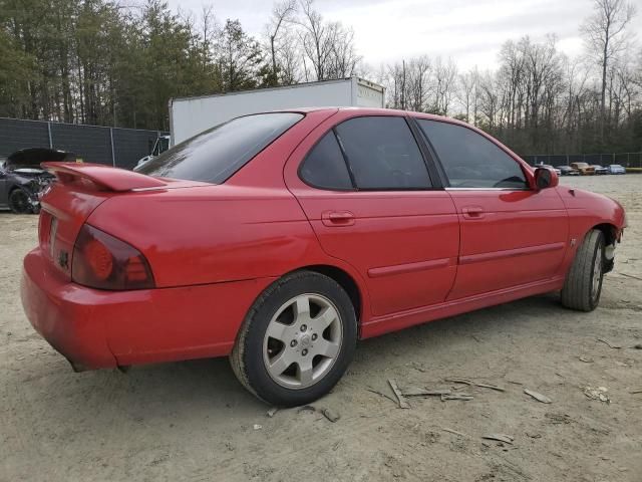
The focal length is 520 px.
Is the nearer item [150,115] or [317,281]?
[317,281]

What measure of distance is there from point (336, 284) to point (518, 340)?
163 cm

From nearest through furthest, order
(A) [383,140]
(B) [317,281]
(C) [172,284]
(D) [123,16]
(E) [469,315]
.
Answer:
(C) [172,284] < (B) [317,281] < (A) [383,140] < (E) [469,315] < (D) [123,16]

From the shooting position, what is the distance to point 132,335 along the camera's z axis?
205cm

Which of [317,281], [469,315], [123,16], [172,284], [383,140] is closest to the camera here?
[172,284]

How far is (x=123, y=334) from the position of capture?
2.04 m

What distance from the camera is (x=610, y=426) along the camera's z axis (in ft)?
7.90

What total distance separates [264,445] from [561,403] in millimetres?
1508

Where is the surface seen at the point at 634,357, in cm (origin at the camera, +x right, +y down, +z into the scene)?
(194, 72, 321)

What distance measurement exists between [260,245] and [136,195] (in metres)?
0.55

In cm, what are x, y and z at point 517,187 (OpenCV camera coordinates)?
(137, -37, 362)

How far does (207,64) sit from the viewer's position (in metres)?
37.2

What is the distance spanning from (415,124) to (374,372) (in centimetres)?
154

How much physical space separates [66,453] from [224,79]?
39643 millimetres

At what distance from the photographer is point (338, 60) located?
1971 inches

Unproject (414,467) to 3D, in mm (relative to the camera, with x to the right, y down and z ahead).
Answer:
(377, 910, 2092)

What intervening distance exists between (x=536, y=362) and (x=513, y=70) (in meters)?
72.2

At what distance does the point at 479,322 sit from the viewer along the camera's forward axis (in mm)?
3895

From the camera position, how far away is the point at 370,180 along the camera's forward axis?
2.83 meters

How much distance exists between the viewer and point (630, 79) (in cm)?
5975

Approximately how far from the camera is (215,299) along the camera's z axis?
86.6 inches

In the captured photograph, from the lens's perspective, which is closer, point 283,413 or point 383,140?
point 283,413

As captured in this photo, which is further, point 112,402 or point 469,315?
point 469,315
